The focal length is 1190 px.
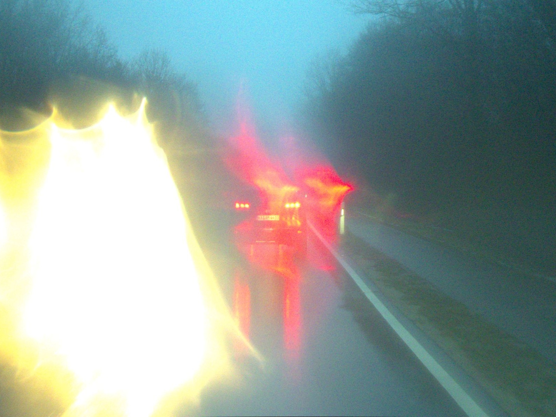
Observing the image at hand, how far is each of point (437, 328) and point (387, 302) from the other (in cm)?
223

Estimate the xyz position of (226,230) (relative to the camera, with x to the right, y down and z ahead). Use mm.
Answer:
(-1096, 468, 25417)

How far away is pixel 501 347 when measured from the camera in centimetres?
1201

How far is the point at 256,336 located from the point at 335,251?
2464 mm

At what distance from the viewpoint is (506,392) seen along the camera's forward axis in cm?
937

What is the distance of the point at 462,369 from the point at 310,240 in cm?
1603

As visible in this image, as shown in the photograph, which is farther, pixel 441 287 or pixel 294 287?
pixel 294 287

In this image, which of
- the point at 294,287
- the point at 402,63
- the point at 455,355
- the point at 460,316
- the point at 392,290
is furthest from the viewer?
the point at 402,63

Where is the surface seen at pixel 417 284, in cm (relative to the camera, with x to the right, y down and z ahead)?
(239, 129, 2038)

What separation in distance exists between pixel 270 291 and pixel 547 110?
17.2m

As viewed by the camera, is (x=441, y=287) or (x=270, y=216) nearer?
(x=441, y=287)

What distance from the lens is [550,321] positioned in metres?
15.1

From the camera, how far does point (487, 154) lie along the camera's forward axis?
48.1 meters

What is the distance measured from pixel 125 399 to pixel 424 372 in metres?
2.76

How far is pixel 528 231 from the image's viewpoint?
42032 mm

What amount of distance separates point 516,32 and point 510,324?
24.3 m

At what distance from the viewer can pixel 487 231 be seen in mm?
48431

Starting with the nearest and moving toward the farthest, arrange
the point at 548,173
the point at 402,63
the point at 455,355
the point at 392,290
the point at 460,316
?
the point at 455,355 → the point at 460,316 → the point at 392,290 → the point at 548,173 → the point at 402,63

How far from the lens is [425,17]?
4858 cm

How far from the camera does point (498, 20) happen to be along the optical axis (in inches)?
1449

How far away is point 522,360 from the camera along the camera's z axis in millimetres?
11125

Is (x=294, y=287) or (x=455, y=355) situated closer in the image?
(x=455, y=355)

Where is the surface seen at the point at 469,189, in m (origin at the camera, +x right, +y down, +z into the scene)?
(7.76, -0.78, 48.12)
